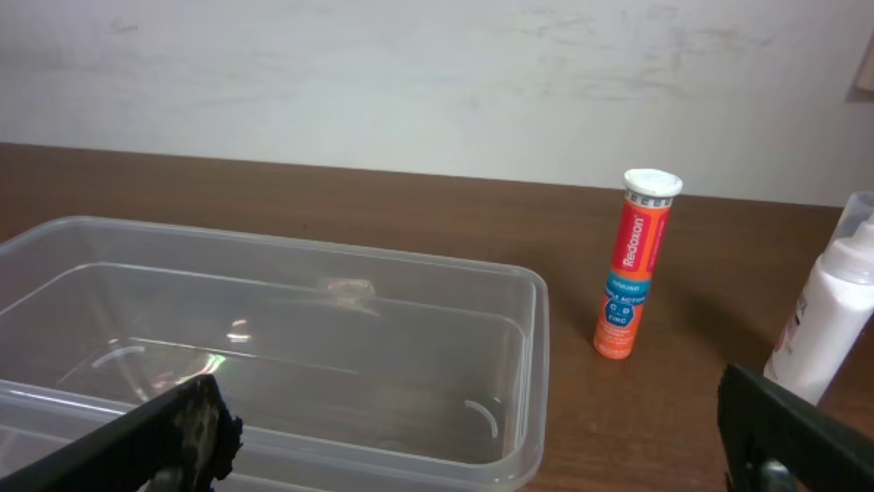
In the left-right direction, how far is the white bottle from the fingers? Round it.
=> 21 cm right
how much further forward from the gripper tips to the white bottle
Round it.
=> about 15 cm
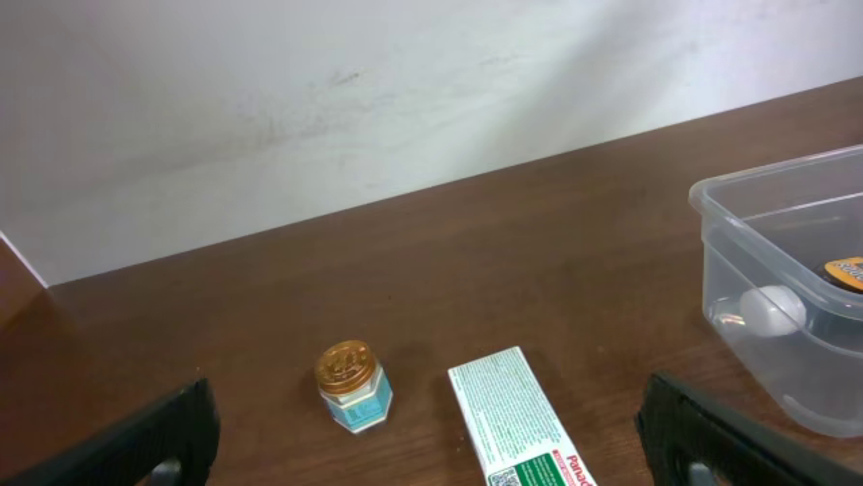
In the left-right direction, how far is the container at 780,209 from the fingers? Round it.
=> 22 cm right
how much further forward from the gripper tips to the container at 780,209
Round it.
=> about 19 cm
